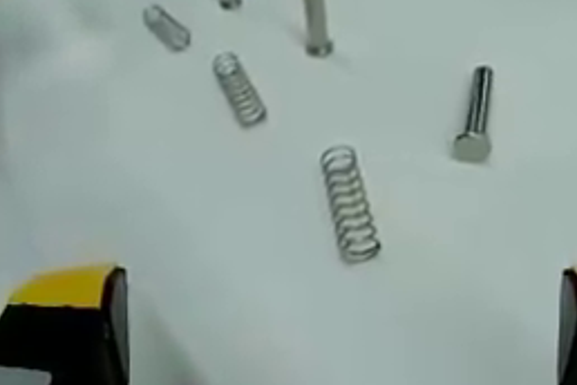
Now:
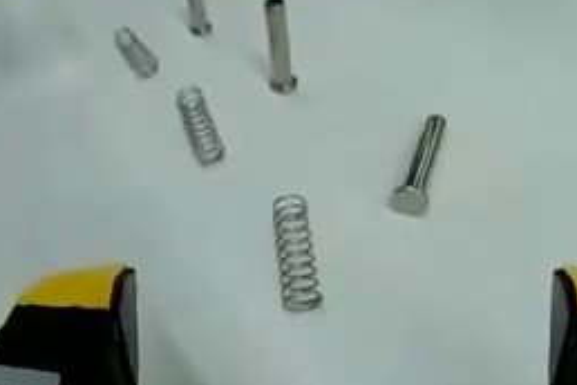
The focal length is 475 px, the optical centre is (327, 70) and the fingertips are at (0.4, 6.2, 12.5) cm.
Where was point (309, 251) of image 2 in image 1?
[364, 200]
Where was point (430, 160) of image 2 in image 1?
[484, 108]
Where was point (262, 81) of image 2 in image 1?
[298, 47]
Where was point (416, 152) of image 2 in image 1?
[470, 101]
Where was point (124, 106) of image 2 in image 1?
[157, 79]
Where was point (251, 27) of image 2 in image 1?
out of view
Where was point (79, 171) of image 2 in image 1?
[115, 142]
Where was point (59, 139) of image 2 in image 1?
[93, 114]
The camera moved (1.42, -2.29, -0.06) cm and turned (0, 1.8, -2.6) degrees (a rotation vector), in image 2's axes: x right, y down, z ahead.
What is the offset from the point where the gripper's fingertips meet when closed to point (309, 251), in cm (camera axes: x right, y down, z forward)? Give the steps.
Same point in image 1: (364, 200)
Lens distortion: too large to triangulate
Depth by eye: about 19.8 cm
Right of the camera: about -0.8 cm
Down from the camera: about 8.0 cm
From the fingertips = (right, down, depth) - fingertips = (-0.8, 8.0, 19.8) - (0.4, 6.2, 12.5) = (-1.2, 1.8, 7.3) cm
Between the fingers? no
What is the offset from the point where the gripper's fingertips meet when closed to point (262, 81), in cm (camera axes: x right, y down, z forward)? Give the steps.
Same point in image 1: (298, 47)
Lens distortion: small
Corrected for the turn = (298, 47) rotated by (0, -1.8, 2.6) degrees = (284, 45)
Parallax in y = 45 - 81 = -36 px
Pixels from centre = 45 - 70 = -25 px
Depth = (focal length * move down - pixels from centre * move ahead) / parallax = (475 * (-2.29) - (-25) * (-0.06)) / (-36) = (-1087.75 - 1.5) / (-36) = -1089.25 / (-36) = 30.3 cm
Right of the camera = (x - centre x) * depth / focal length = (262 - 327) * 30.3 / 475 = -4.1 cm
Down from the camera = (y - centre y) * depth / focal length = (81 - 70) * 30.3 / 475 = 0.7 cm
From the fingertips = (right, down, depth) - fingertips = (-4.1, 0.7, 30.3) - (0.4, 6.2, 12.5) = (-4.5, -5.5, 17.8) cm
Between the fingers? no
